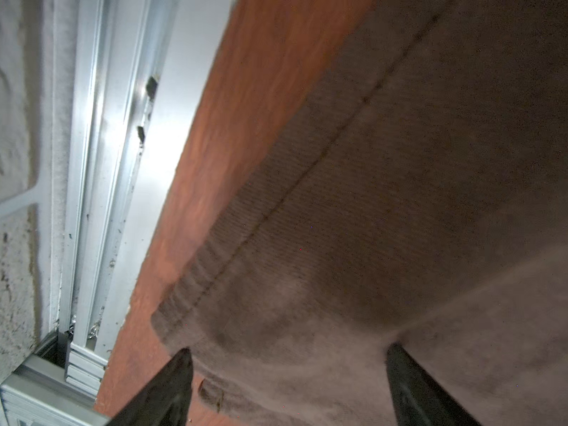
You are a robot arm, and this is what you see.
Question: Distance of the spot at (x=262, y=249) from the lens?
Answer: Along the camera's viewing axis, the spot at (x=262, y=249) is 86 millimetres out.

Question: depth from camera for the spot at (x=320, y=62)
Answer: In camera coordinates, the spot at (x=320, y=62) has a depth of 61 millimetres.

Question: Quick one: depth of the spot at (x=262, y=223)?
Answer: The camera sees the spot at (x=262, y=223) at a depth of 84 millimetres.

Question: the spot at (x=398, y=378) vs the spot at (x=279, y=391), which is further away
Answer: As for the spot at (x=398, y=378) and the spot at (x=279, y=391), the farther away is the spot at (x=279, y=391).

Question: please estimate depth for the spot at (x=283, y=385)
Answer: The distance between the lens and the spot at (x=283, y=385) is 117 millimetres.

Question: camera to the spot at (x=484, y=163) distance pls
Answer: In this image, the depth of the spot at (x=484, y=163) is roughly 63 millimetres.

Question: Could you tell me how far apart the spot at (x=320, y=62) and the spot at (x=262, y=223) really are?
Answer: The vector from the spot at (x=320, y=62) to the spot at (x=262, y=223) has a length of 48 millimetres.

